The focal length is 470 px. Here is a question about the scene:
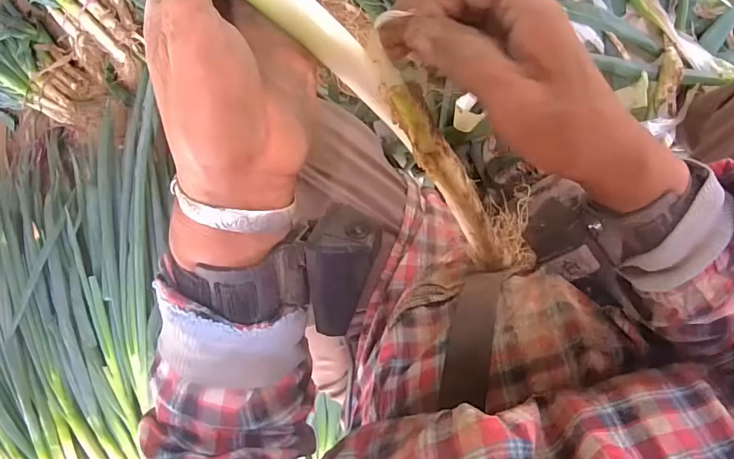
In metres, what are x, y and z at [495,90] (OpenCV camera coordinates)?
(0.052, -0.057, 0.182)

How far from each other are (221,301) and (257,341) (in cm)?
2.7

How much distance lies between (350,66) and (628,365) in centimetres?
23.7

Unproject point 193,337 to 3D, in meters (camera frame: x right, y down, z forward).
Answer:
(-0.083, 0.051, 0.207)

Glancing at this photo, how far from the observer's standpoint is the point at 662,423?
0.176 metres

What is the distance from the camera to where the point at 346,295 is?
0.219m

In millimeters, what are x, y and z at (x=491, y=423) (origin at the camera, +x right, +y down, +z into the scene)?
(53, 86, 188)

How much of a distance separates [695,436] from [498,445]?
0.325 feet

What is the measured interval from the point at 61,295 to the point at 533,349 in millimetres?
804

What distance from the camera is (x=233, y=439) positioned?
24.0cm

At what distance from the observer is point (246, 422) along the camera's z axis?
23.0 cm

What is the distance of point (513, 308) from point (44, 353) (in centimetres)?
84.4

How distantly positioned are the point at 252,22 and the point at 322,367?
34.6 centimetres

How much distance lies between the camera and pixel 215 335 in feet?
0.677

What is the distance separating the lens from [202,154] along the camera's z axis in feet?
0.552

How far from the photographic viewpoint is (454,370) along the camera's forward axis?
0.296 meters

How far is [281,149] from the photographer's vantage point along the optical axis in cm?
19.6

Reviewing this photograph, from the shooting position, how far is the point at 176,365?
0.224 meters
